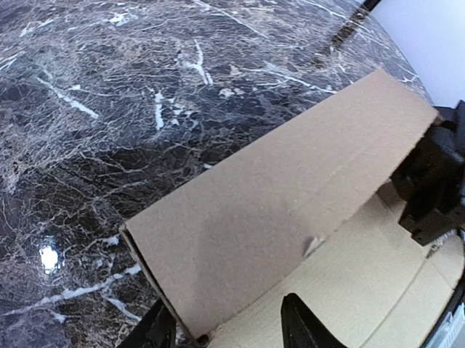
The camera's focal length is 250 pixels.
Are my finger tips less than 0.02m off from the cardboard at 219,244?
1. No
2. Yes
1
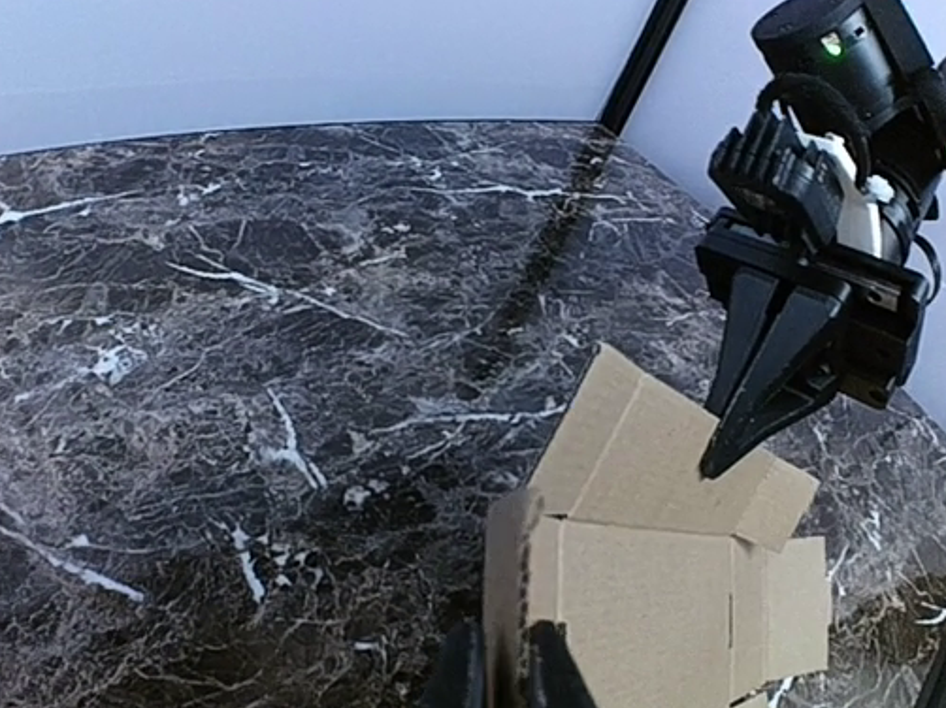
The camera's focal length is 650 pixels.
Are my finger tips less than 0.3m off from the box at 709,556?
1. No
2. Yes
2
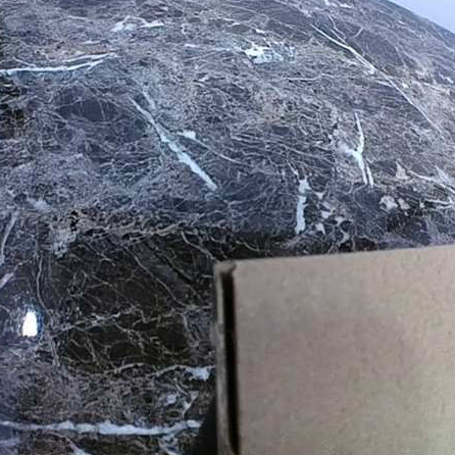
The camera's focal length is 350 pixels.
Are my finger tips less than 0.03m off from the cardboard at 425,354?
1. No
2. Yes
1
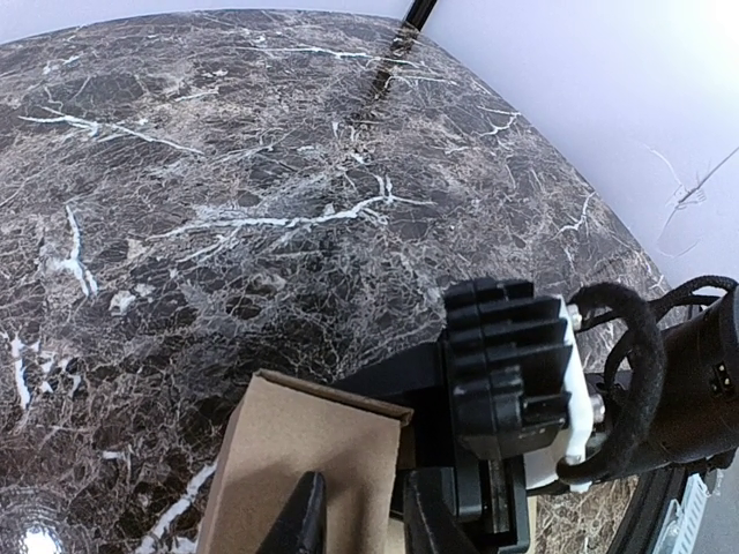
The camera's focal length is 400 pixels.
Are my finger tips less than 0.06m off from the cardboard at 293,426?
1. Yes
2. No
1
